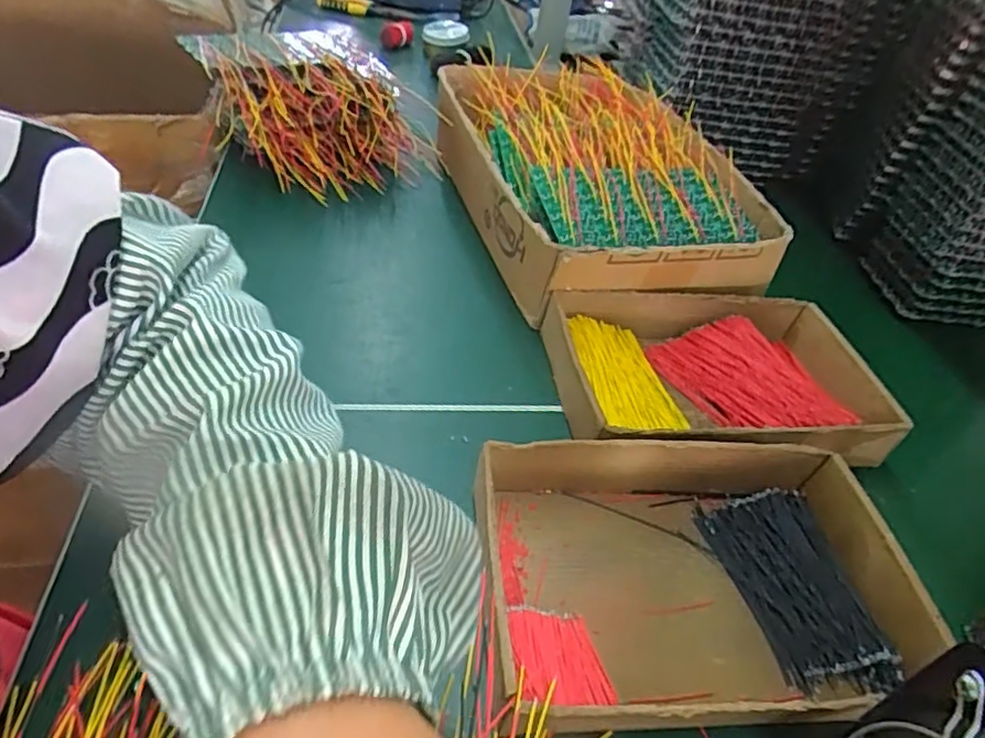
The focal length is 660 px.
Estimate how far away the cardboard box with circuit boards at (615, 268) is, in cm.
63.4
